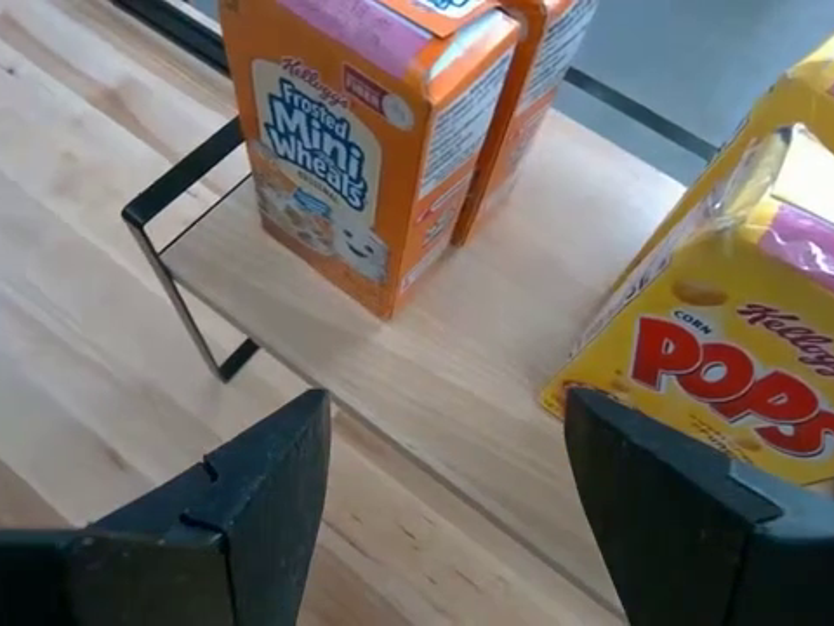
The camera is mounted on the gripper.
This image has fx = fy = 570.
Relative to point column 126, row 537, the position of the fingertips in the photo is higher.
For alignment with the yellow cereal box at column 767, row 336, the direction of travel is right.
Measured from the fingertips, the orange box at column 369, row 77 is 8.3 cm away.
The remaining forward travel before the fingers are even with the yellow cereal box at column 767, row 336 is 2.8 cm.
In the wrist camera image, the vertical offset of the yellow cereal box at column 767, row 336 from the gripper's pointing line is 0.3 cm up.
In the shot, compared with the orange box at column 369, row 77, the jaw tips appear lower.
